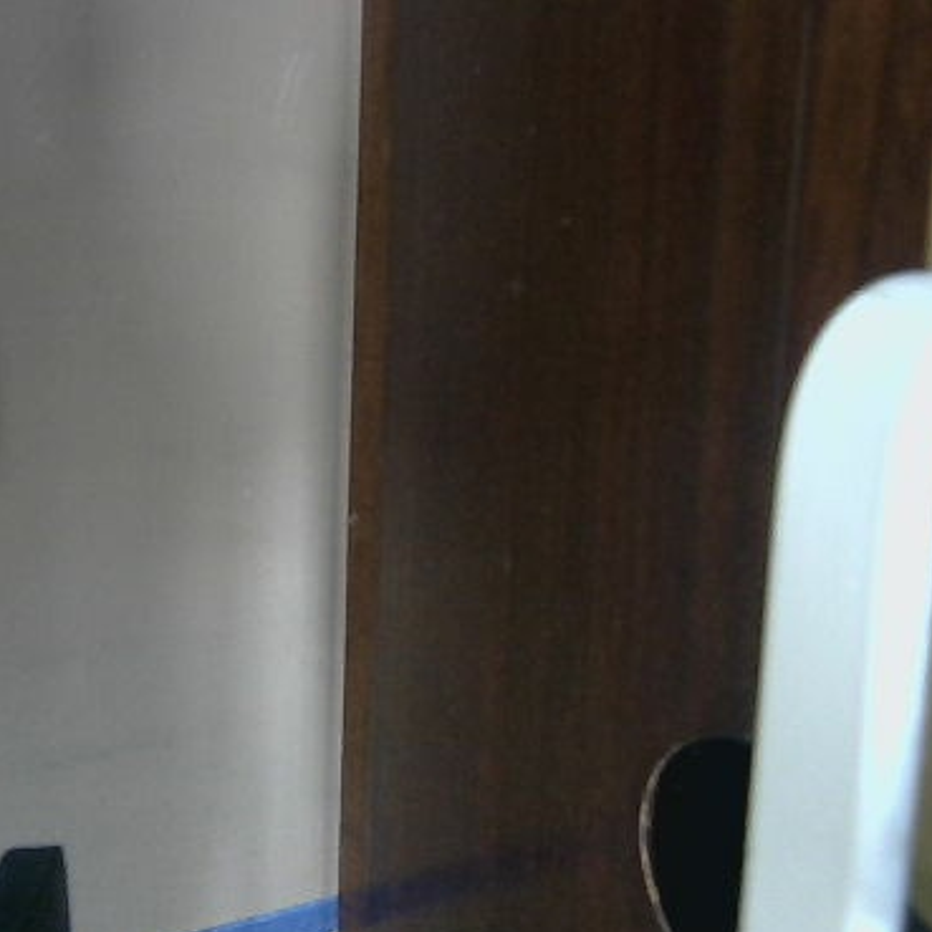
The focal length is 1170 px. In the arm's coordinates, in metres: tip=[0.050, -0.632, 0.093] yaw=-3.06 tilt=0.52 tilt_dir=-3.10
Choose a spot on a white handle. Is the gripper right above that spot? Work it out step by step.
White handle: at (865, 670)
Spot straight below the gripper: (152, 671)
Error right in the image ≈ 0.008 m
Error up in the image ≈ 0.045 m
Image right, in the arm's axes = (cos(yaw), sin(yaw)) = (cos(-3.06), sin(-3.06)) = (-0.997, -0.082)
Image up, in the arm's axes = (-sin(yaw), cos(yaw)) = (0.082, -0.997)
Move = error right × image right + error up × image up = 0.008 × (-0.997, -0.082) + 0.045 × (0.082, -0.997) = (-0.004, -0.046) m
Goal = tip + move = (0.050, -0.632) + (-0.004, -0.046) = (0.046, -0.678) m
Length of the move = √((-0.004)² + (-0.046)²) = 0.046 m
Lined up (within 0.02 m)? 0.046 ≥ 0.02, so no
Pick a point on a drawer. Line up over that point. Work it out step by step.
Drawer: at (599, 342)
Spot straight below the gripper: (152, 671)
Error right in the image ≈ 0.047 m
Error up in the image ≈ 0.069 m
Image right, in the arm's axes = (cos(yaw), sin(yaw)) = (cos(-3.06), sin(-3.06)) = (-0.997, -0.082)
Image up, in the arm's axes = (-sin(yaw), cos(yaw)) = (0.082, -0.997)
Move = error right × image right + error up × image up = 0.047 × (-0.997, -0.082) + 0.069 × (0.082, -0.997) = (-0.041, -0.073) m
Goal = tip + move = (0.050, -0.632) + (-0.041, -0.073) = (0.009, -0.705) m
Length of the move = √((-0.041)² + (-0.073)²) = 0.084 m
Lined up before moving (within 0.02 m)? 0.084 ≥ 0.02, so no
